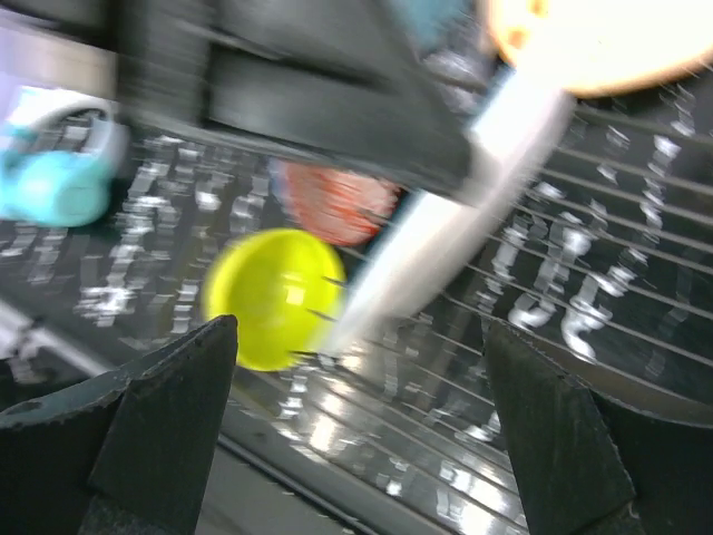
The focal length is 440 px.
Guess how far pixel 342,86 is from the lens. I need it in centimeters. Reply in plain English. The camera sees pixel 342,86 at a depth of 11.0 centimeters.
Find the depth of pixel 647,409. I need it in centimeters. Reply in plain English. The camera is separated from pixel 647,409 by 7.2 centimeters.
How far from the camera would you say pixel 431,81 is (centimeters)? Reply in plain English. The distance between the lens and pixel 431,81 is 11.0 centimeters.
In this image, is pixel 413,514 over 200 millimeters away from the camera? yes
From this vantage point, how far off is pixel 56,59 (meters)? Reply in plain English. In camera coordinates, pixel 56,59 has a depth of 0.088 meters.
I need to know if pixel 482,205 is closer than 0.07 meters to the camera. no
